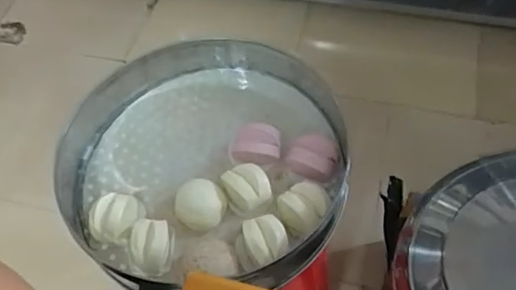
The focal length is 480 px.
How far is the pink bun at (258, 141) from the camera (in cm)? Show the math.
Edge pixels: (230, 146), (280, 146)
Physical size ~ 9.4 cm
Size in the image = 280 - 230 = 50 px
Distance from the camera = focal length * physical size / size in the image = 480 * 9.4 / 50 = 90.2 cm
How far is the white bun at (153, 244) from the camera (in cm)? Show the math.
Edge pixels: (151, 219), (151, 276)
Physical size ~ 9.4 cm
Size in the image = 276 - 219 = 57 px
Distance from the camera = focal length * physical size / size in the image = 480 * 9.4 / 57 = 79.2 cm
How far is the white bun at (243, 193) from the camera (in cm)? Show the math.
Edge pixels: (238, 164), (256, 215)
Physical size ~ 9.4 cm
Size in the image = sqrt((256 - 238)**2 + (215 - 164)**2) = 54 px
Distance from the camera = focal length * physical size / size in the image = 480 * 9.4 / 54 = 83.6 cm
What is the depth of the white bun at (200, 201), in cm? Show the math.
Edge pixels: (174, 205), (227, 205)
Physical size ~ 9.1 cm
Size in the image = 227 - 174 = 53 px
Distance from the camera = focal length * physical size / size in the image = 480 * 9.1 / 53 = 82.4 cm
